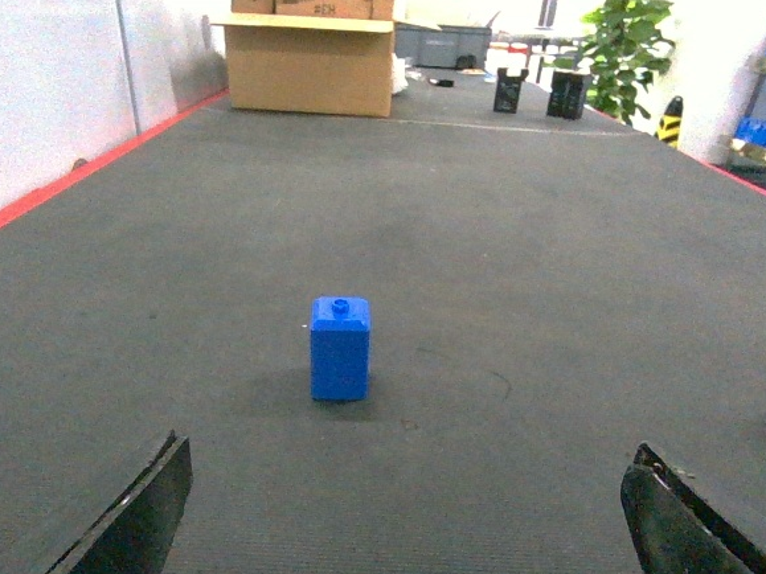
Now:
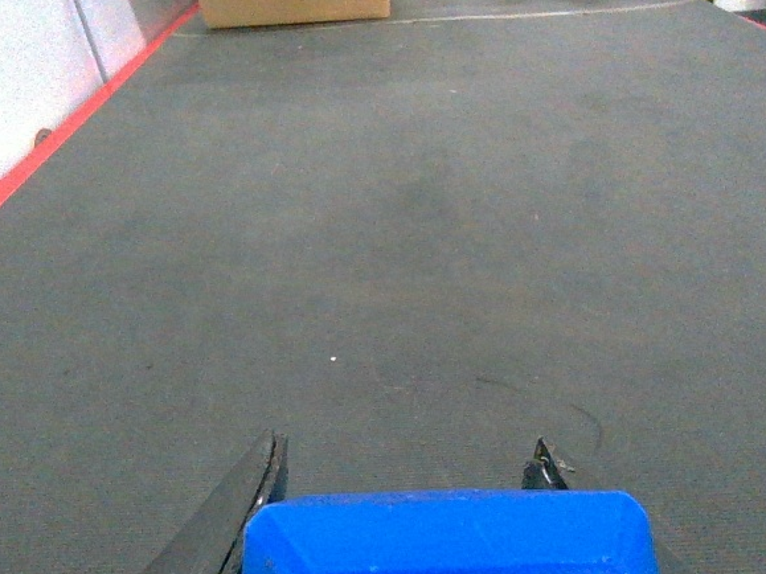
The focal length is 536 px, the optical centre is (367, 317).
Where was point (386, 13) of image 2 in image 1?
[386, 114]
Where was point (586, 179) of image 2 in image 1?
[531, 237]
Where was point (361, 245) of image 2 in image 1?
[339, 259]
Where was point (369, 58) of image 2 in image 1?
[367, 142]
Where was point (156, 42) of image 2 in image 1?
[186, 113]
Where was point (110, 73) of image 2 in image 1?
[144, 128]
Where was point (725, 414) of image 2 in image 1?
[608, 386]
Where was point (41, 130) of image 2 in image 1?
[79, 159]
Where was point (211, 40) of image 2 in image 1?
[234, 116]
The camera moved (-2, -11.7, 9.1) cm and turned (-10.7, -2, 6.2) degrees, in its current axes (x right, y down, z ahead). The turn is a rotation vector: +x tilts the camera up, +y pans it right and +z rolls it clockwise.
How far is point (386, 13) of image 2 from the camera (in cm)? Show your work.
Match in image 1: (386, 114)
Lens distortion: small
Corrected for the turn = (386, 114) rotated by (10.7, 2, -6.2) degrees = (378, -13)
Parallax in y = -13 − 13 = -26 px
Pixels from centre = -13 − 317 = -330 px
Depth = (focal length × move down − pixels from centre × move ahead) ÷ parallax = (536 × (-11.7) − (-330) × 9.1) ÷ (-26) = (-6271.2 − (-3003)) ÷ (-26) = -3268.2 ÷ (-26) = 125.7 cm
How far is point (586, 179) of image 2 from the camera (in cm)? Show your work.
Match in image 1: (531, 237)
Lens distortion: small
Corrected for the turn = (531, 237) rotated by (10.7, 2, -6.2) degrees = (545, 109)
Parallax in y = 109 − 179 = -70 px
Pixels from centre = 109 − 317 = -208 px
Depth = (focal length × move down − pixels from centre × move ahead) ÷ parallax = (536 × (-11.7) − (-208) × 9.1) ÷ (-70) = (-6271.2 − (-1892.8)) ÷ (-70) = -4378.4 ÷ (-70) = 62.5 cm
